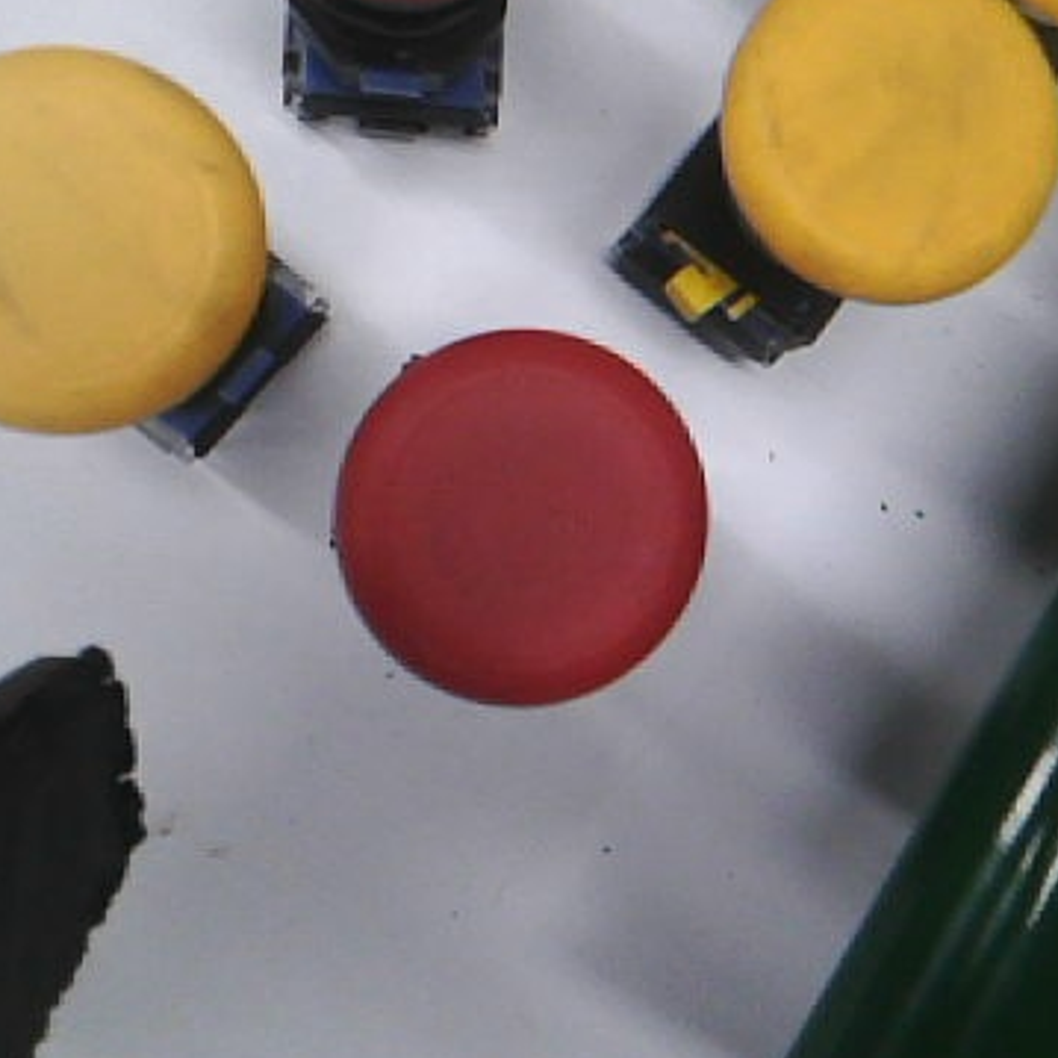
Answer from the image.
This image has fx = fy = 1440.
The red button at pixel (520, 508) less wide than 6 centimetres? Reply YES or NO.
YES
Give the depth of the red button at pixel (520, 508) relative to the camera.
14.5 centimetres
